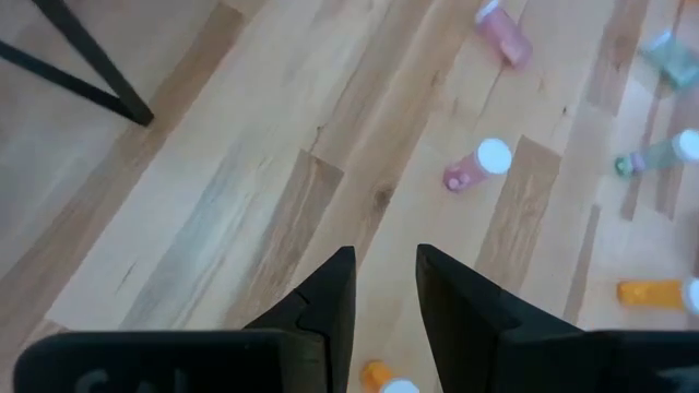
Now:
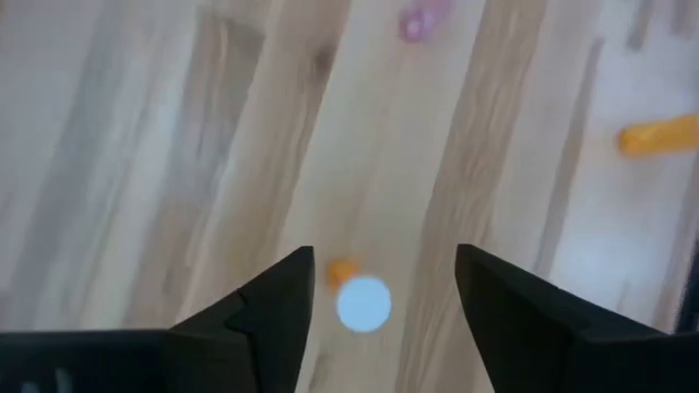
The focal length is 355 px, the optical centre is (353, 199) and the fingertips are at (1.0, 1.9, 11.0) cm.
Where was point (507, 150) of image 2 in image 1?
[523, 284]
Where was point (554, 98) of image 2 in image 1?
[561, 248]
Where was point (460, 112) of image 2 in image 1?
[485, 249]
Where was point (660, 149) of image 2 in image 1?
[652, 305]
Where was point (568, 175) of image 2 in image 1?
[574, 315]
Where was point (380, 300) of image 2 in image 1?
out of view
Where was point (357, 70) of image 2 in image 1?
[408, 207]
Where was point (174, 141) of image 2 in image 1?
[261, 243]
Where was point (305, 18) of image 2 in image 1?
[374, 165]
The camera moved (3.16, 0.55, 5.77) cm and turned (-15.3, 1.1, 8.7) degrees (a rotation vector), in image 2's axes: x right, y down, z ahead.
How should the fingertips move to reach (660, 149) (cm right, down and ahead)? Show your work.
In image 1: (652, 305)
Lens distortion: small
With the camera's turn undone = (652, 305) rotated by (15.3, -1.1, -8.7) degrees = (638, 163)
Parallax in x = 638 − 660 = -22 px
Pixels from centre = 638 − 353 = 285 px
Depth = (focal length × move right − pixels from centre × move ahead) ÷ parallax = (355 × 3.16 − 285 × 5.77) ÷ (-22) = (1121.8 − 1644.45) ÷ (-22) = -522.65 ÷ (-22) = 23.8 cm
Right of the camera ≈ 20.9 cm
Down from the camera ≈ -3.4 cm
From the fingertips = (right, down, depth) − fingertips = (20.9, -3.4, 23.8) − (1.0, 1.9, 11.0) = (19.9, -5.3, 12.8) cm
Is that point where the fingertips would close? no
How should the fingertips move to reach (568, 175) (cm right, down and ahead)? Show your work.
In image 1: (574, 315)
Lens distortion: small
With the camera's turn undone = (574, 315) rotated by (15.3, -1.1, -8.7) degrees = (564, 184)
Parallax in y = 184 − 175 = 9 px, too small to triangulate
Depth by eye ≈ 26.0 cm
Right of the camera ≈ 15.9 cm
Down from the camera ≈ -1.8 cm
From the fingertips = (right, down, depth) − fingertips = (15.9, -1.8, 26.0) − (1.0, 1.9, 11.0) = (14.9, -3.7, 15.0) cm
Is that point where the fingertips would close? no
